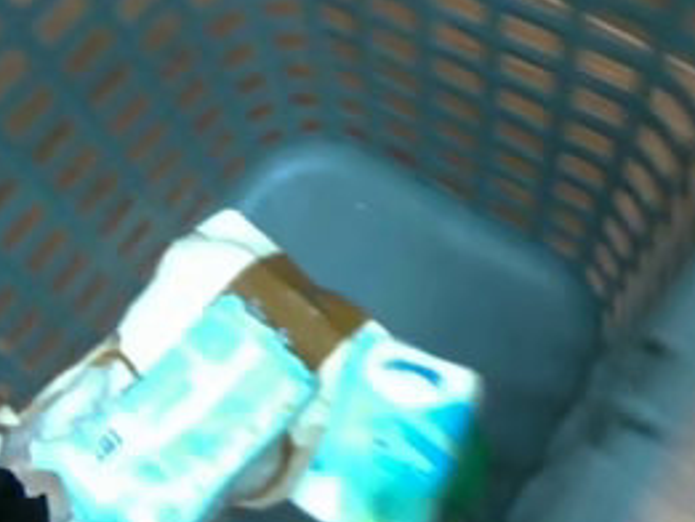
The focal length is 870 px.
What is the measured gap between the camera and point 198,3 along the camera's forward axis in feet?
1.341

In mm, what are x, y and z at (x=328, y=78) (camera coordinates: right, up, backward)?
(-10, 99, -465)

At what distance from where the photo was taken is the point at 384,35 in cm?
40.6

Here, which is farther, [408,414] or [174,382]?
[174,382]

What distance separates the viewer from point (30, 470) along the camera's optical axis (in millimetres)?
417

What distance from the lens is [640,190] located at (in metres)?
0.363

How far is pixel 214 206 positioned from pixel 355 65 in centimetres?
12.3

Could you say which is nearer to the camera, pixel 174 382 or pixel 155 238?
pixel 174 382

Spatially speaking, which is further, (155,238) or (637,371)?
(155,238)

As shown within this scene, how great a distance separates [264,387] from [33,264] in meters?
0.125

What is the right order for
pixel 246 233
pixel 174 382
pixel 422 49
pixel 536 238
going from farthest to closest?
pixel 246 233
pixel 536 238
pixel 174 382
pixel 422 49

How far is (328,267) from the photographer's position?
1.629 feet

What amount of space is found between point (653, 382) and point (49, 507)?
31.6 centimetres

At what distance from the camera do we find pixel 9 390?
44.0 centimetres

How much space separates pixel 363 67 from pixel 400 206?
95mm

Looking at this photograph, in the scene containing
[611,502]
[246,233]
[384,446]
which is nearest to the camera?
[611,502]

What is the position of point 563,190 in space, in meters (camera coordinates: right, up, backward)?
(0.104, 0.034, -0.412)

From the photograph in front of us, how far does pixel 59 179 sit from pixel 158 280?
0.096m

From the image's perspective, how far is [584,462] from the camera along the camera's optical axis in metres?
0.194

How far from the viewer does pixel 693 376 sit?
19.0 centimetres

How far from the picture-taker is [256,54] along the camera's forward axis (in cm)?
45.1

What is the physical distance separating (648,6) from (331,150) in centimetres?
25.6

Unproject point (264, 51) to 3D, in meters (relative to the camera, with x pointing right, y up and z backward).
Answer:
(-0.043, 0.110, -0.451)
